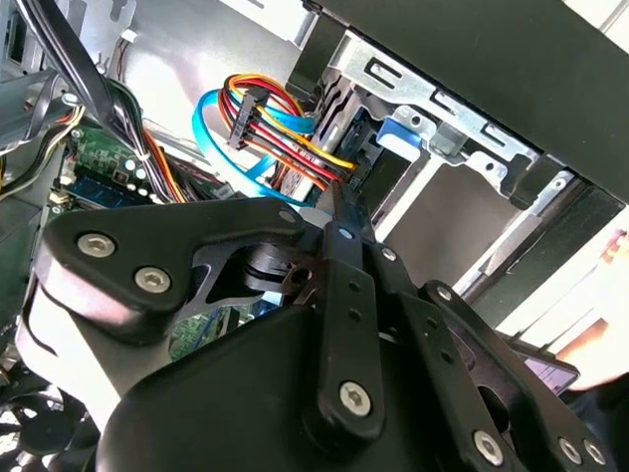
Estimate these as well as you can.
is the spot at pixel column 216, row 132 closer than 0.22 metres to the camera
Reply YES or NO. NO
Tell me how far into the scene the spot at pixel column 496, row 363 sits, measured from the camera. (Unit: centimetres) The depth of the spot at pixel column 496, row 363 is 9.9 centimetres.
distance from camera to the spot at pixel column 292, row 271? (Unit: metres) In this image, the depth of the spot at pixel column 292, row 271 is roughly 0.114 metres.
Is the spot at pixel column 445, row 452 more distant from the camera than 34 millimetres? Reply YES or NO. YES
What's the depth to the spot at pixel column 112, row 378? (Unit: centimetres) The spot at pixel column 112, row 378 is at a depth of 6.5 centimetres.
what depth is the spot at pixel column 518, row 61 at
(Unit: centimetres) The estimated depth of the spot at pixel column 518, row 61 from the camera is 12.0 centimetres.
